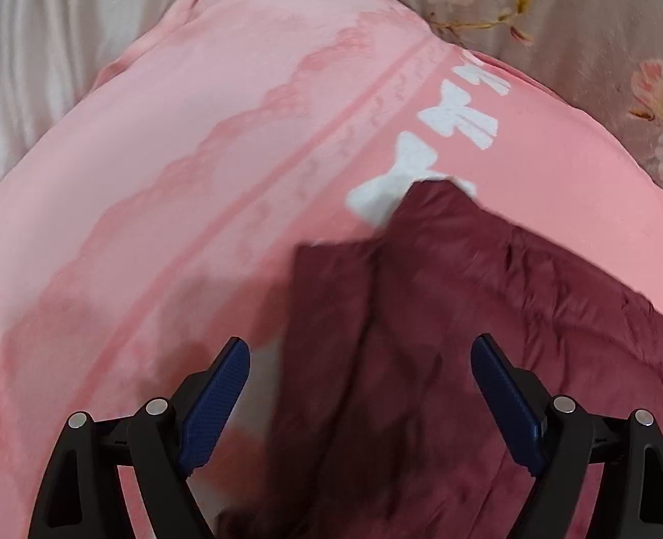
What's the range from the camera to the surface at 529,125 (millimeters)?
329 mm
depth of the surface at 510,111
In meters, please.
0.334 m
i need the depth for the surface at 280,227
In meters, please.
0.192 m
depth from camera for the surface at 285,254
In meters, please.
0.183 m
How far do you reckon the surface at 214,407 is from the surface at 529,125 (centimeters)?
45.1 cm
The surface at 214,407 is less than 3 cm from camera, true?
no
